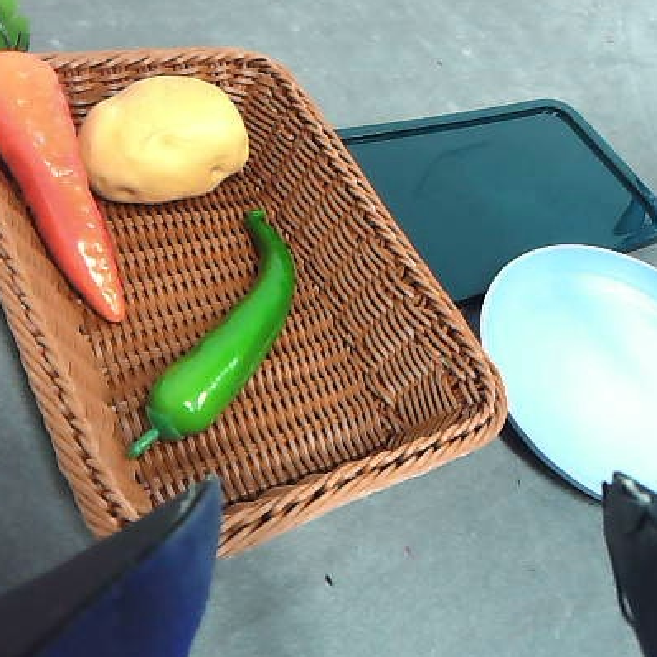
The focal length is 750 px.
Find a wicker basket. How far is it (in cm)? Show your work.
Pixel: (368, 365)
Edges: (17, 344), (373, 189)
Span in the image = √((373 − 17)² + (344 − 189)²) = 388 px
True span ≈ 20.0 cm
Depth = focal length × true span ÷ span in the image = 750 × 20.0 ÷ 388 = 38.7 cm
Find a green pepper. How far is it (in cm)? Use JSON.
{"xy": [223, 359], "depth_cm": 35.3}
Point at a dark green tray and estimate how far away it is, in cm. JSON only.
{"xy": [502, 182], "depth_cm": 56.5}
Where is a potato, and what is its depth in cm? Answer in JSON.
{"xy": [164, 139], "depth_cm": 39.2}
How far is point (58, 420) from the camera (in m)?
0.291
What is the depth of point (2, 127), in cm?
36.1
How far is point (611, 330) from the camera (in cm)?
50.7
